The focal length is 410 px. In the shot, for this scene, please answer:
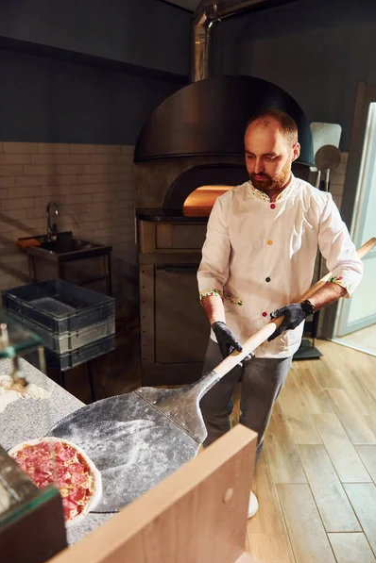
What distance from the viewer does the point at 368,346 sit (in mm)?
3415

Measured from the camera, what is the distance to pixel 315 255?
1.61m

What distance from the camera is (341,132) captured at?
3.09 metres

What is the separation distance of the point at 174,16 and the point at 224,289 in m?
2.85

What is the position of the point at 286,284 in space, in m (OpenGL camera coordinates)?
(0.38, -0.01, -1.59)

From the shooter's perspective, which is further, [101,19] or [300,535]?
[101,19]

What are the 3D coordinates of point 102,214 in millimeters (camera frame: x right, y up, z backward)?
(-822, 645, -3938)

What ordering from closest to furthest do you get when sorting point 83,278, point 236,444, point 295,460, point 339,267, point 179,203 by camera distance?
1. point 236,444
2. point 339,267
3. point 295,460
4. point 179,203
5. point 83,278

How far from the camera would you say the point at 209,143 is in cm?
230

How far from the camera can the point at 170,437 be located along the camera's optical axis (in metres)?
1.02

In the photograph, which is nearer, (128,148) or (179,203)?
(179,203)

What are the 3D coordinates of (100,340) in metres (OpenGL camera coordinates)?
(-0.45, -0.30, -2.10)

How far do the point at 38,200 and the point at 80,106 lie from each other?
35.5 inches

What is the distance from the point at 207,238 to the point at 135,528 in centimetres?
124

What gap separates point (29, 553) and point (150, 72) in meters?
3.75

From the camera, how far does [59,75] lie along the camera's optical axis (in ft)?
10.9

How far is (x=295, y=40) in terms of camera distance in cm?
315

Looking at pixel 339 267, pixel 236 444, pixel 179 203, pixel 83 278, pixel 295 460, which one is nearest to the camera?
pixel 236 444

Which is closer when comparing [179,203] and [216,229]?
[216,229]

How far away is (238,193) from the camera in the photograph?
162 centimetres

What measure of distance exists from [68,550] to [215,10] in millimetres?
3424

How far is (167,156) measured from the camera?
2360 mm

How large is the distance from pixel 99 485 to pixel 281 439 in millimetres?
1628
